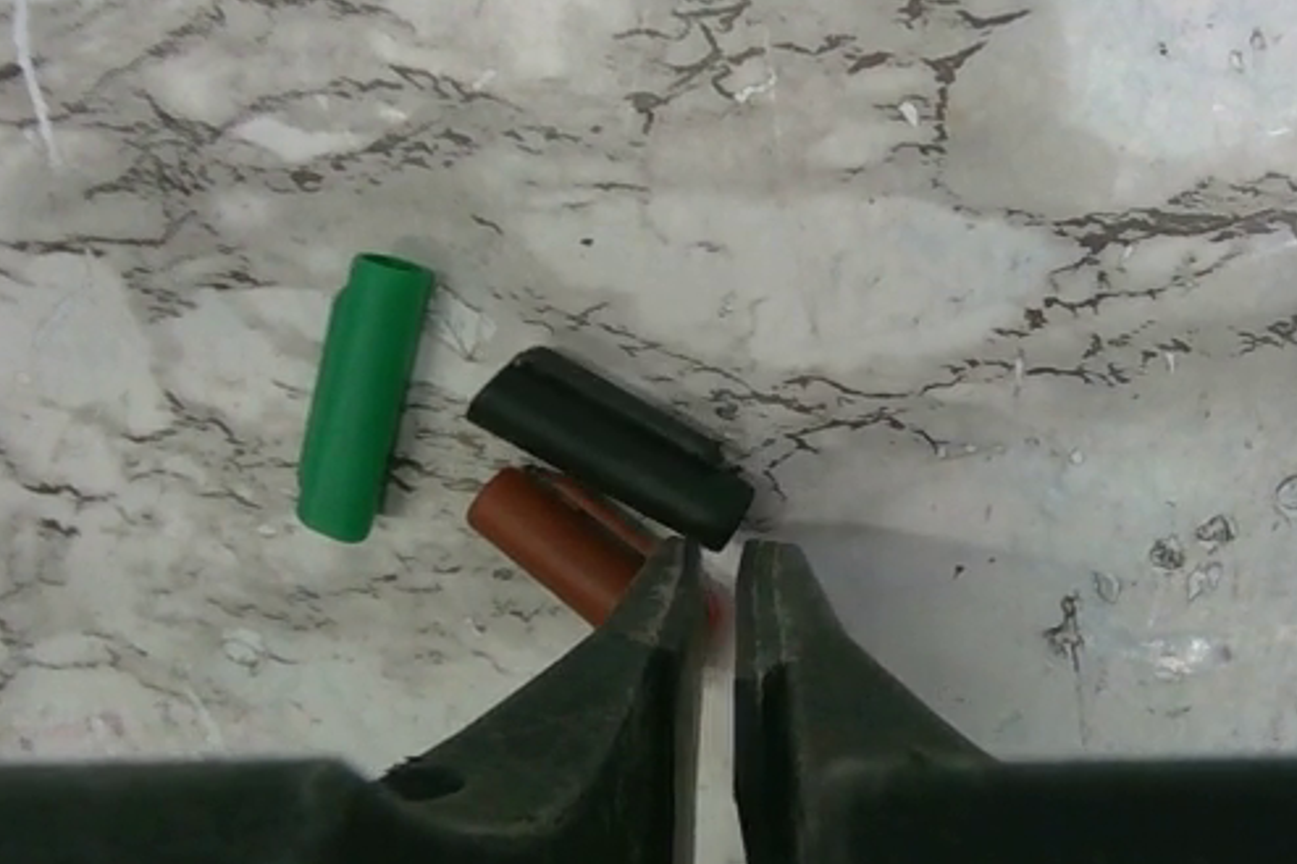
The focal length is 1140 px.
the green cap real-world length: 42 millimeters
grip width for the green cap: 13 millimeters
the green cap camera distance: 162 millimeters
